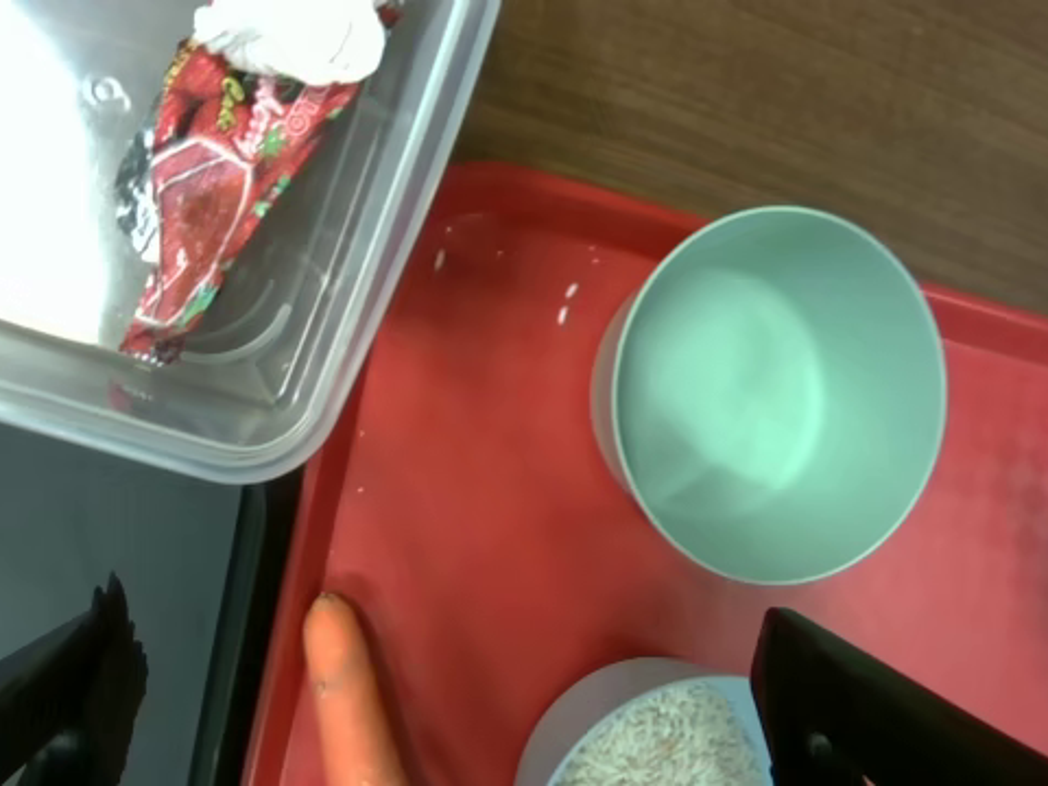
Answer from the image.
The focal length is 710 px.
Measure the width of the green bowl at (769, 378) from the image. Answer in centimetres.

12.0cm wide.

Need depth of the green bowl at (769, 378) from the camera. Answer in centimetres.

27.3cm from the camera.

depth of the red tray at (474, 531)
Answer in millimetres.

253mm or so.

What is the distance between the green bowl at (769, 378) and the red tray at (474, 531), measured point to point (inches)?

Just about 5.1in.

